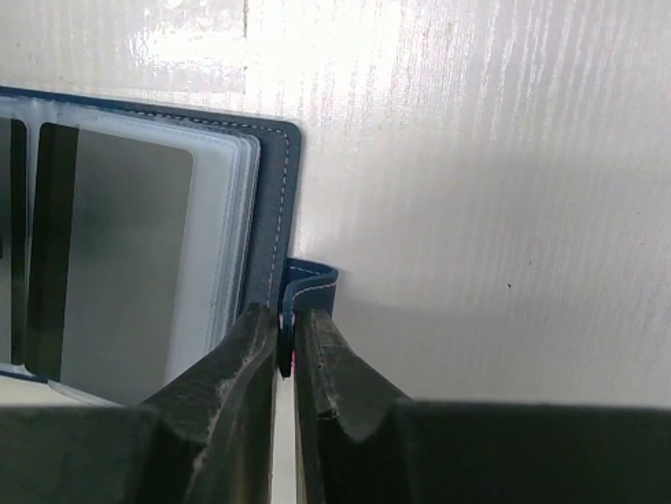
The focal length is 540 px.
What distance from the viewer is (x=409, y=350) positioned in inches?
6.71

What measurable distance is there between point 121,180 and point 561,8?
132 millimetres

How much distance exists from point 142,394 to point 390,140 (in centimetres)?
11.1

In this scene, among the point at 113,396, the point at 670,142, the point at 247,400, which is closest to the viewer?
the point at 247,400

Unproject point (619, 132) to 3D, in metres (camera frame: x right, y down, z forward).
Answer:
(0.077, -0.032, 0.151)

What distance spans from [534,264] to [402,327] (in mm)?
43

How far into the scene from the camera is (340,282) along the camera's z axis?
16.9cm

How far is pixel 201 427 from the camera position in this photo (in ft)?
0.217

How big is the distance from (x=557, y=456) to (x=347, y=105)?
0.137 m

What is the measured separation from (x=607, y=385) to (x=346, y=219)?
9.2 cm

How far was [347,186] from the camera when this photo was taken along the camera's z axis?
16.3 cm

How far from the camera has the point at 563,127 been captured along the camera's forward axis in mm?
152

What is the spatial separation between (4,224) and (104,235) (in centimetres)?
3.8

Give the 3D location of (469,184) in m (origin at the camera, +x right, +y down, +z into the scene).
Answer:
(0.038, -0.019, 0.158)

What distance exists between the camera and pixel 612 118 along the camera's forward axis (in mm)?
150

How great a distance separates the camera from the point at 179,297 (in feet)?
0.528

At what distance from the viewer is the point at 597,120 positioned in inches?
5.94

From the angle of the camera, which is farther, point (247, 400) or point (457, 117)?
point (457, 117)

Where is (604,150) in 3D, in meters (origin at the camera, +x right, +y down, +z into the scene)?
(0.073, -0.028, 0.152)

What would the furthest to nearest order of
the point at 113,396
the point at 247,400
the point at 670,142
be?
the point at 113,396
the point at 670,142
the point at 247,400

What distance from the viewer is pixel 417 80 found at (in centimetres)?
15.4

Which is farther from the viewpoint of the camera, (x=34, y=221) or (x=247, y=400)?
(x=34, y=221)
